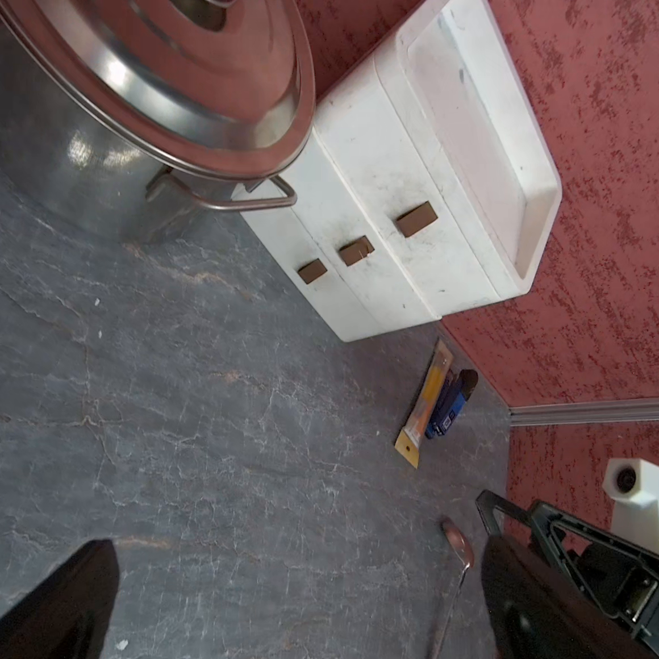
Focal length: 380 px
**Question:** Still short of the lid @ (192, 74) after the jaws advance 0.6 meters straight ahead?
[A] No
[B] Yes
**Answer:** A

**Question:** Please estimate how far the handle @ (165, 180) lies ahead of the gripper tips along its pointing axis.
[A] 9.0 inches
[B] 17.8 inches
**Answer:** A

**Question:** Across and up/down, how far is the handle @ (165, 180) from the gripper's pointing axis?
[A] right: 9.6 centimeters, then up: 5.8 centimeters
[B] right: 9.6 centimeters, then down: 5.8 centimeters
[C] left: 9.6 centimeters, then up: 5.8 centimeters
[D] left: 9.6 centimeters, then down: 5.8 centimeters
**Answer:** C

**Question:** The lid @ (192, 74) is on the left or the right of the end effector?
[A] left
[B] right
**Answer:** A

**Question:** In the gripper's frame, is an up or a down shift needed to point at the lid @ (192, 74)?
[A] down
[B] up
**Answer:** B

